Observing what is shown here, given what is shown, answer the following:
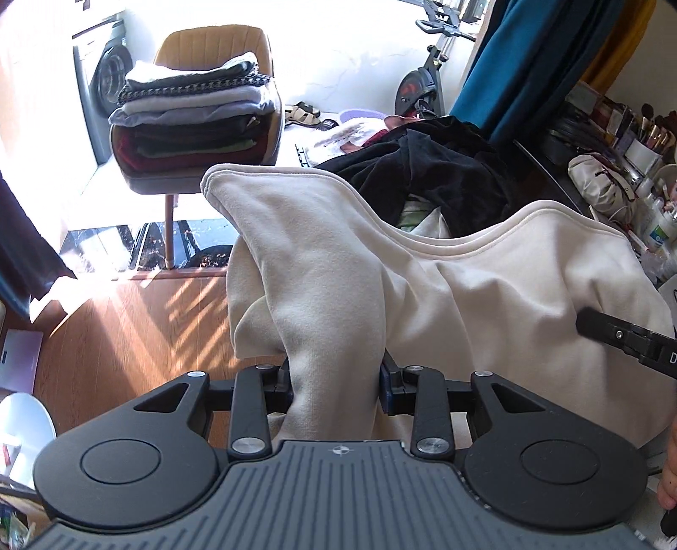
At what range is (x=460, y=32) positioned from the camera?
4.400ft

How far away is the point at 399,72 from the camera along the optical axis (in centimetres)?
193.8

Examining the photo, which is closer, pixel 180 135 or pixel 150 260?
pixel 180 135

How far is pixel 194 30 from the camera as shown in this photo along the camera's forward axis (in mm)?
788

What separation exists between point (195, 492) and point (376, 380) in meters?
0.083

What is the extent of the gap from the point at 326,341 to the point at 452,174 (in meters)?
0.537

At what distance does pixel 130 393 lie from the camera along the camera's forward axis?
2.588 feet

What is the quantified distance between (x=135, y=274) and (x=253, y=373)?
1214mm

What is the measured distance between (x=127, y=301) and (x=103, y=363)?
253 millimetres

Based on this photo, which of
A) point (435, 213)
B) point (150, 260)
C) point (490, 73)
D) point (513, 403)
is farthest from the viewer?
point (150, 260)

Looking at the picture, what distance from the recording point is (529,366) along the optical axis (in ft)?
0.566

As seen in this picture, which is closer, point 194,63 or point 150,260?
point 194,63

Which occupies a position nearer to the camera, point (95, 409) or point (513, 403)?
point (513, 403)

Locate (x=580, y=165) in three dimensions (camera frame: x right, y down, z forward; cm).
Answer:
(64.9, -30.5, 62.5)

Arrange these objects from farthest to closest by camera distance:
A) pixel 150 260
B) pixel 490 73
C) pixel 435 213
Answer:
pixel 150 260 → pixel 490 73 → pixel 435 213

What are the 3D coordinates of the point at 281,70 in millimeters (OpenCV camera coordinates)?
(-400, -1447, 1818)

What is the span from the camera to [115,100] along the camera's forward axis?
136.2 cm

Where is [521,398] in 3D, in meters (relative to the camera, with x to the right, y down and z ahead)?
(0.057, 0.037, 0.081)

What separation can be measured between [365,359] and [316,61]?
89.95 inches

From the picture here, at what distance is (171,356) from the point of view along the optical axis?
893 mm

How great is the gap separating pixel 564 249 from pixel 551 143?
797 millimetres

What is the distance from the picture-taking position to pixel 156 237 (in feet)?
3.805

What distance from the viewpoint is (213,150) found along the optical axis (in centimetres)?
78.1
